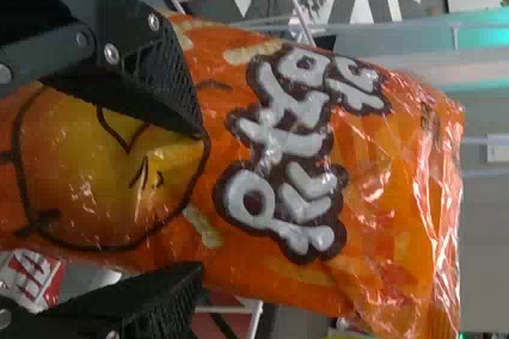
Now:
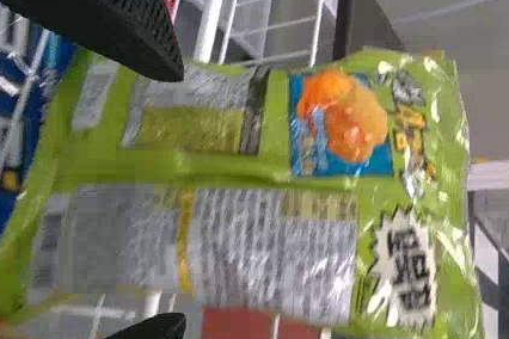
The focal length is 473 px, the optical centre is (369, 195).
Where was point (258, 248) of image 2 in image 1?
out of view
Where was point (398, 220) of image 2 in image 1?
out of view
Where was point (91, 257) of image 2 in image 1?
out of view
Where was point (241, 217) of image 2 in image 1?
out of view
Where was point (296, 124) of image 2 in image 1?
out of view
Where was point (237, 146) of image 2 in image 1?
out of view
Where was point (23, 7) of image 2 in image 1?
on the gripper
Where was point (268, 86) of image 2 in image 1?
out of view
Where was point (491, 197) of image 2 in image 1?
out of view
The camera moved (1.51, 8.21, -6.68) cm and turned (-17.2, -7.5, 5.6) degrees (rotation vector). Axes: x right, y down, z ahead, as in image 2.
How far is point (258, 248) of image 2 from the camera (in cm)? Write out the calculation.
Same point in image 1: out of view, so can't triangulate
Depth by eye ≈ 20.4 cm
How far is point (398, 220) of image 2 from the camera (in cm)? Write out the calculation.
Same point in image 1: out of view, so can't triangulate
Depth by eye ≈ 21.9 cm
